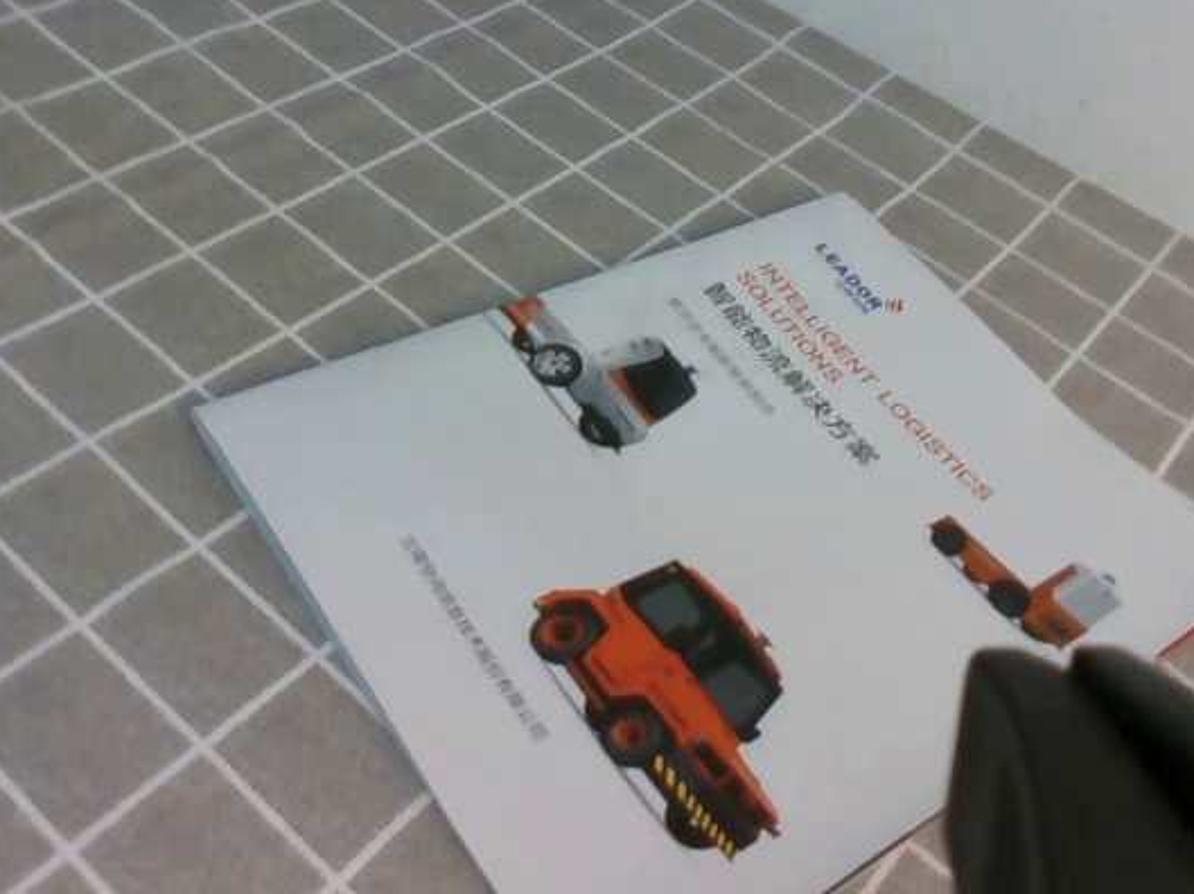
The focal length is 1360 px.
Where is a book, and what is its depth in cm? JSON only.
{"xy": [703, 536], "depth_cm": 42.2}
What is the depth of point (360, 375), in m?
0.436
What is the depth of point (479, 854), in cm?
33.2
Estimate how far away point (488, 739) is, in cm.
35.4
